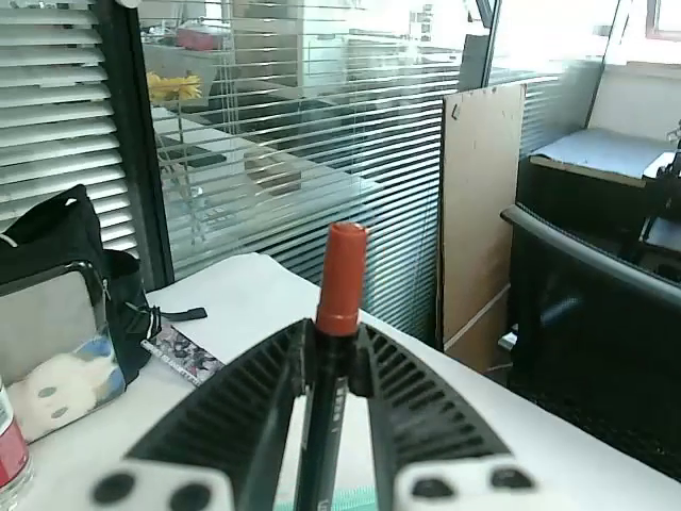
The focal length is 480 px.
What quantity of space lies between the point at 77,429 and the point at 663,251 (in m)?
1.168

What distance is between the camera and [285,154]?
36.14 inches

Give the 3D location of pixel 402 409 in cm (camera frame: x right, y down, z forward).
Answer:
(1.1, 3.1, 9.8)

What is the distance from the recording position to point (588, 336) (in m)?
0.631

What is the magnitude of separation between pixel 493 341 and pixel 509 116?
29.81 inches

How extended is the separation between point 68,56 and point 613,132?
1815mm

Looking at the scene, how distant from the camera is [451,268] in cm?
128.7

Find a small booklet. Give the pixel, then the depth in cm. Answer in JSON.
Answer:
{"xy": [183, 355], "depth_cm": 60.9}

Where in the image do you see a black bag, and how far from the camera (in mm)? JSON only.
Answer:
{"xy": [65, 289], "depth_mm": 483}

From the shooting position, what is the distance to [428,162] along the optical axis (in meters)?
1.253

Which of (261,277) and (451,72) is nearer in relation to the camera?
(261,277)

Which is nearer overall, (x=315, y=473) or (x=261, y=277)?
(x=315, y=473)

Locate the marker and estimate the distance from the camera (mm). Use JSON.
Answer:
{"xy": [341, 265], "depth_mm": 129}

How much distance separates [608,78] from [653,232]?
0.892 metres

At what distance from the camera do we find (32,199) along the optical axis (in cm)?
62.1

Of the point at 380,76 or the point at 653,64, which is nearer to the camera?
the point at 380,76

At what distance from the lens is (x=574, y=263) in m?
0.550

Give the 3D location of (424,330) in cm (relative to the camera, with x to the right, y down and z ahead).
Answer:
(23.4, 23.7, 152.1)

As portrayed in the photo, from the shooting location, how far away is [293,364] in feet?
0.383

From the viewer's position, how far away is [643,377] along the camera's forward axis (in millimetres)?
604
